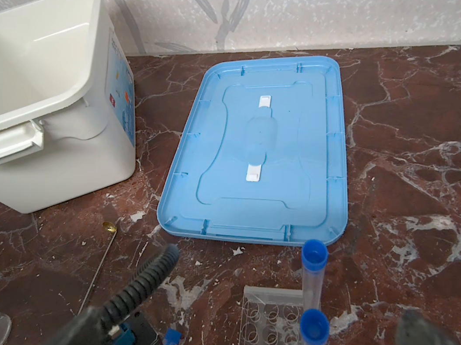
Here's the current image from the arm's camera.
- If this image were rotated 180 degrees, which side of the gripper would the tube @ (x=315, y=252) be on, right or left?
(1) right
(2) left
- 2
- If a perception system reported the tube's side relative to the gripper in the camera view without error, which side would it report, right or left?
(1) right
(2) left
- 1
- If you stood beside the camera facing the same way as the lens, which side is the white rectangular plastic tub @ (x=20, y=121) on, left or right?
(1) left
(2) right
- 1
